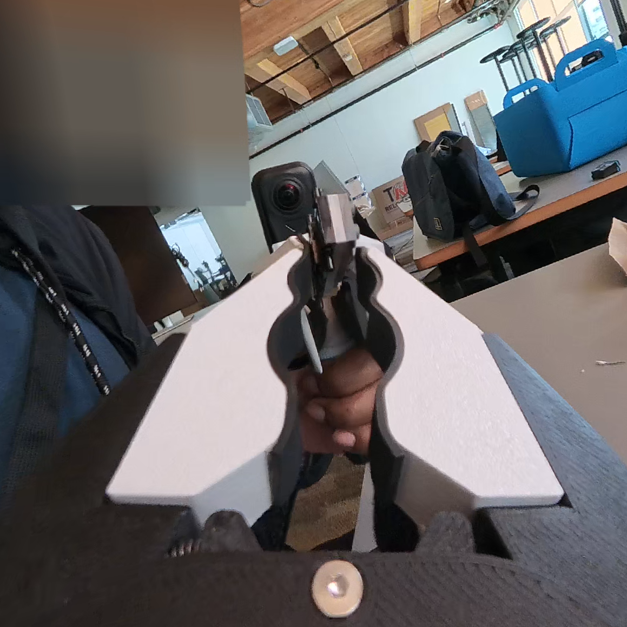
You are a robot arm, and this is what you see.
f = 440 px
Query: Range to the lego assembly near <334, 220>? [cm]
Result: Its depth is about 14 cm.
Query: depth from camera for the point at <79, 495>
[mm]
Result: That's 67 mm.
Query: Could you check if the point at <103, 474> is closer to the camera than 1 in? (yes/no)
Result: No.
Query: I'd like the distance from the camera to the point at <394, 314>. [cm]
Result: 10 cm or so.
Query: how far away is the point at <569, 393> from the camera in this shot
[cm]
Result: It's 33 cm away.
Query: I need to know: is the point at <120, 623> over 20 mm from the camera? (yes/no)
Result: Yes.
